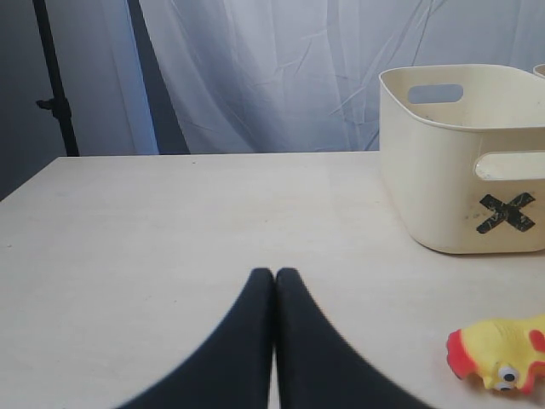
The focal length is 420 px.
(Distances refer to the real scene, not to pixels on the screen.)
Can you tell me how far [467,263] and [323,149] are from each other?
47.6 cm

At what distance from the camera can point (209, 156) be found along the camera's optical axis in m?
0.70

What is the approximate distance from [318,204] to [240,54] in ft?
1.34

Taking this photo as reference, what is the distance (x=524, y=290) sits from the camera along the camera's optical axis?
0.39 metres

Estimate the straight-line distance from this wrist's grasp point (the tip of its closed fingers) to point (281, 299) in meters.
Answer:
0.02

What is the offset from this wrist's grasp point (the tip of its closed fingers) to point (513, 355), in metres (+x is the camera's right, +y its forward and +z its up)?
(0.163, 0.169, -0.084)

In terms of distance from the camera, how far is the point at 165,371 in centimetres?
32.9

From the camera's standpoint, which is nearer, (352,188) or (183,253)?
(183,253)

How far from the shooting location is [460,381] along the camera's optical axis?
1.007ft

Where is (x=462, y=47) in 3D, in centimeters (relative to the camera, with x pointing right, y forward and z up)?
(32.7, 72.3, 23.6)

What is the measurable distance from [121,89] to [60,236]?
67.5cm

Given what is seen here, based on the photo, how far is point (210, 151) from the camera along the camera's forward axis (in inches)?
39.63

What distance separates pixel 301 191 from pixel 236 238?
133mm

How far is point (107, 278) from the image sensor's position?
0.43 metres

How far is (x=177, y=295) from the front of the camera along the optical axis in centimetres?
40.5

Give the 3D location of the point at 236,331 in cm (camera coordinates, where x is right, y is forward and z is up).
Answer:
(-0.7, 8.2, -2.9)

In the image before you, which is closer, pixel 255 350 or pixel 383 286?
pixel 255 350

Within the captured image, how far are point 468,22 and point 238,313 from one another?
76.0cm

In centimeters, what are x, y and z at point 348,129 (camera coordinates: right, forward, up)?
(15.2, 82.2, 11.1)

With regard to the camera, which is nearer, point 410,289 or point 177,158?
point 410,289

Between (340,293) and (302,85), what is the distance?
1.638 ft

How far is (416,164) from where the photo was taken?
0.41 meters

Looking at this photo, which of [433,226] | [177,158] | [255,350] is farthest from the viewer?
[177,158]

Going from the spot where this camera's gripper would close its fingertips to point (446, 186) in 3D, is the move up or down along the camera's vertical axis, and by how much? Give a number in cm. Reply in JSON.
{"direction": "up", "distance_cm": 3.1}

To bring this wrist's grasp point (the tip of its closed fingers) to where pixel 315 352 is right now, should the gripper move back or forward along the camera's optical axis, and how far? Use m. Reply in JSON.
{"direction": "back", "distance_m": 0.044}

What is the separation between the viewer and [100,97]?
107.0 centimetres

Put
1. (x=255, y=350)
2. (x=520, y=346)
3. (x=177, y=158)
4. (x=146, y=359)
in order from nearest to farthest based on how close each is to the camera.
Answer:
(x=255, y=350), (x=520, y=346), (x=146, y=359), (x=177, y=158)
